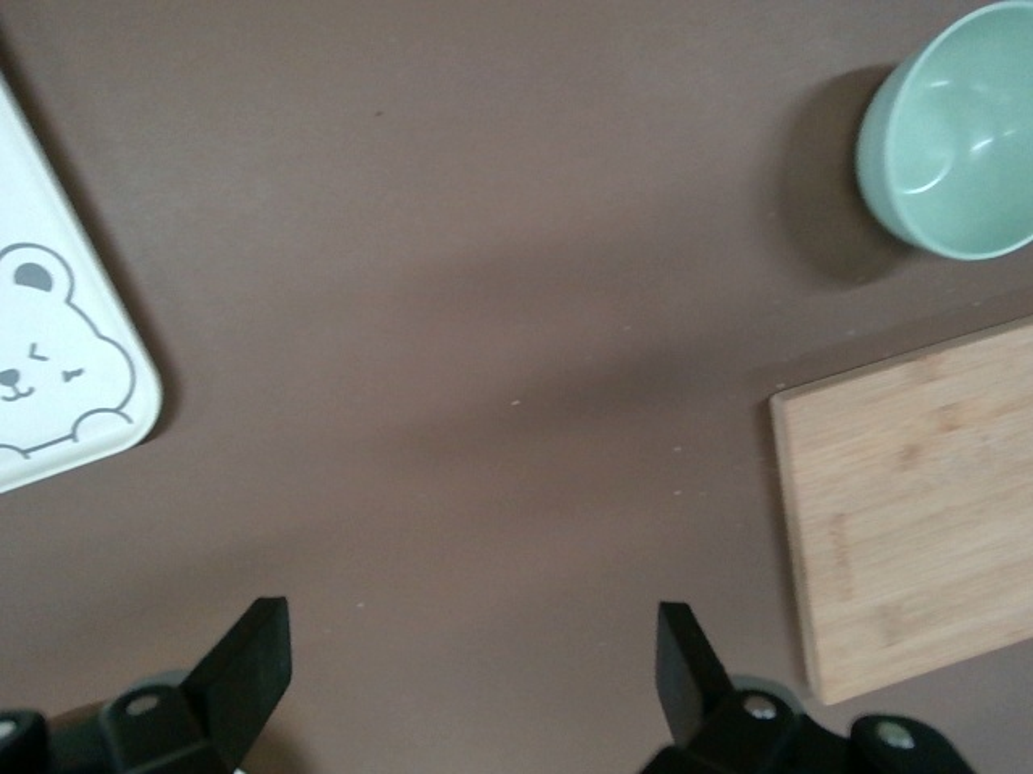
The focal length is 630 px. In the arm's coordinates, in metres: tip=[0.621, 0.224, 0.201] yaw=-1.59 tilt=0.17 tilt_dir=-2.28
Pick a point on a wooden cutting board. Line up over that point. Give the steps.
Wooden cutting board: at (906, 452)
Spot straight below the gripper: (452, 416)
Error right in the picture ≈ 0.286 m
Error up in the picture ≈ -0.036 m
Picture right, in the arm's axes = (cos(yaw), sin(yaw)) = (cos(-1.59), sin(-1.59)) = (-0.019, -1.000)
Picture up, in the arm's axes = (-sin(yaw), cos(yaw)) = (1.000, -0.019)
Move = error right × picture right + error up × picture up = 0.286 × (-0.019, -1.000) + (-0.036) × (1.000, -0.019) = (-0.041, -0.285) m
New position = tip + move = (0.621, 0.224) + (-0.041, -0.285) = (0.580, -0.061) m
Length of the move = √((-0.041)² + (-0.285)²) = 0.288 m
Lined up before the move (within 0.02 m)? 0.288 ≥ 0.02, so no
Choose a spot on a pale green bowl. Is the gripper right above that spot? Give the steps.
Pale green bowl: at (945, 144)
Spot straight below the gripper: (452, 416)
Error right in the picture ≈ 0.282 m
Error up in the picture ≈ 0.148 m
Picture right, in the arm's axes = (cos(yaw), sin(yaw)) = (cos(-1.59), sin(-1.59)) = (-0.019, -1.000)
Picture up, in the arm's axes = (-sin(yaw), cos(yaw)) = (1.000, -0.019)
Move = error right × picture right + error up × picture up = 0.282 × (-0.019, -1.000) + 0.148 × (1.000, -0.019) = (0.143, -0.285) m
New position = tip + move = (0.621, 0.224) + (0.143, -0.285) = (0.764, -0.061) m
Length of the move = √(0.143² + (-0.285)²) = 0.319 m
Lined up (within 0.02 m)? 0.319 ≥ 0.02, so no
